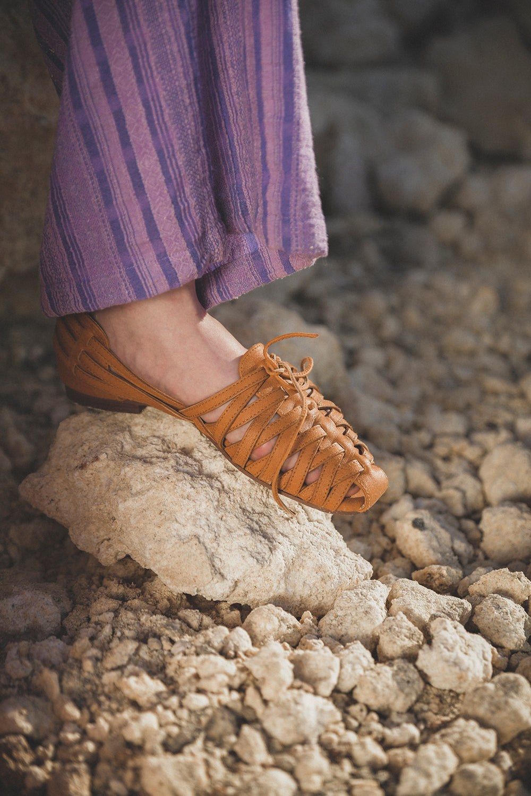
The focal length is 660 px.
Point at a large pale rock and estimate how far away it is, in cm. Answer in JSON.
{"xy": [188, 514], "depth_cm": 40.9}
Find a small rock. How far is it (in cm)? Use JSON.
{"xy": [425, 604], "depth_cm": 40.2}
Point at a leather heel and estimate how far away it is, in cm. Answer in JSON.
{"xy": [104, 403], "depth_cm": 45.9}
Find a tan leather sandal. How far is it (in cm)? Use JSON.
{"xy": [247, 404], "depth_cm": 42.4}
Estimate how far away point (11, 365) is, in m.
0.60
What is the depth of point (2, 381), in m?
0.58
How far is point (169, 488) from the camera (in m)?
0.42
